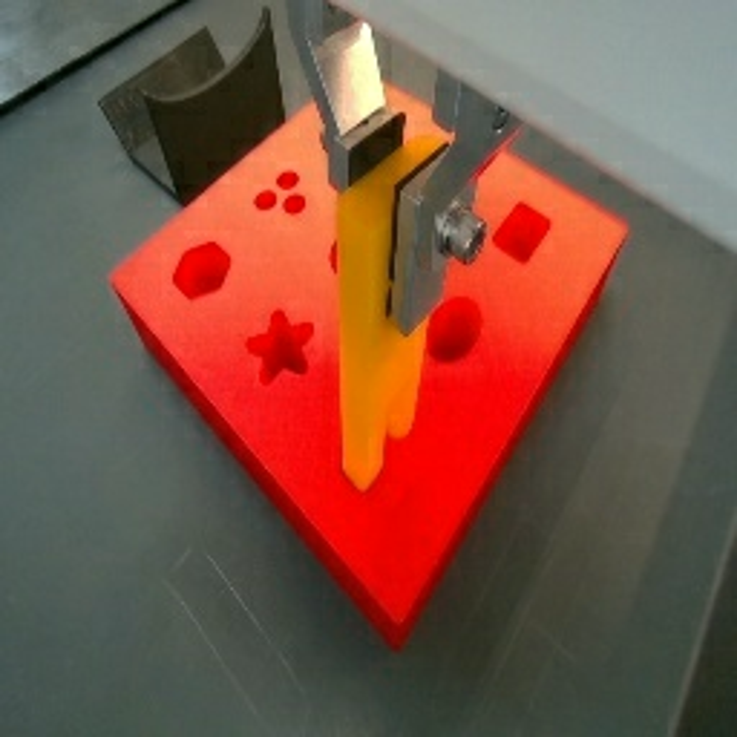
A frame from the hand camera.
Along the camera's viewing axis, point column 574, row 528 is 24 centimetres out.
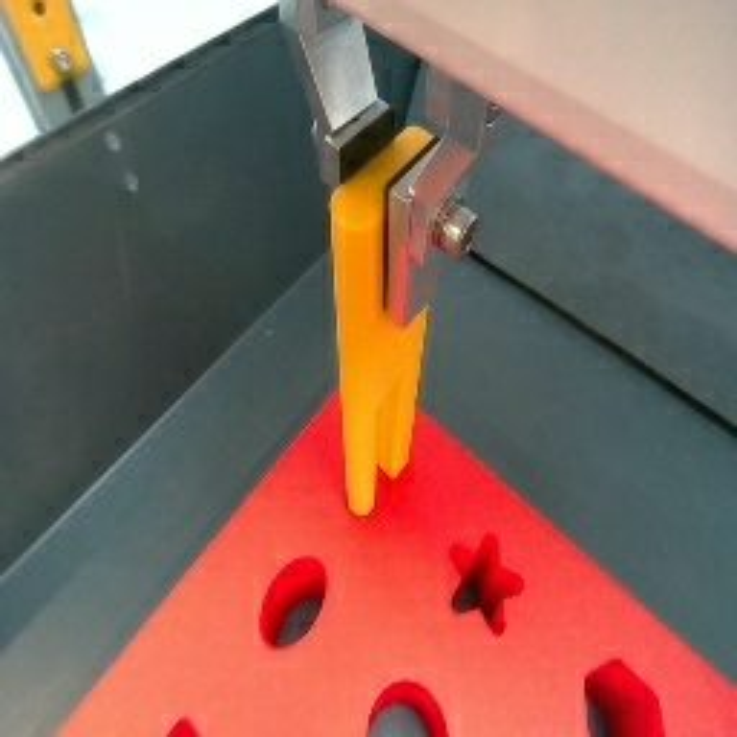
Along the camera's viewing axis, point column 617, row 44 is 6 centimetres out.
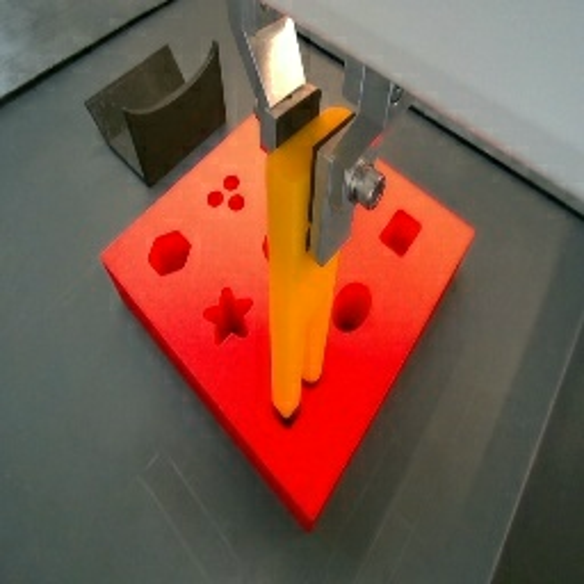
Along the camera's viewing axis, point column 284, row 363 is 19 centimetres out.
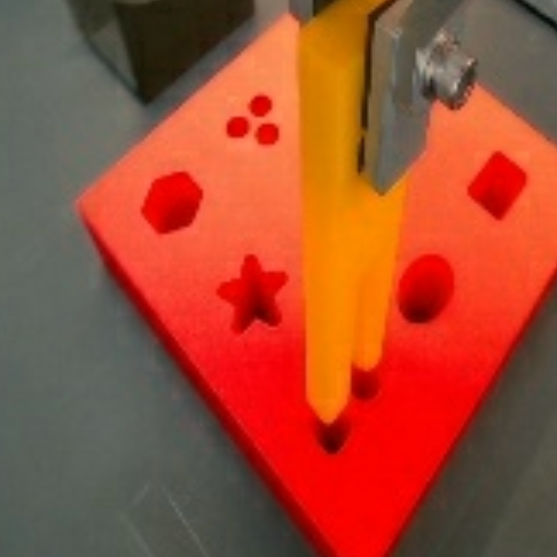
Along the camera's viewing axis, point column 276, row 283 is 31 centimetres out.
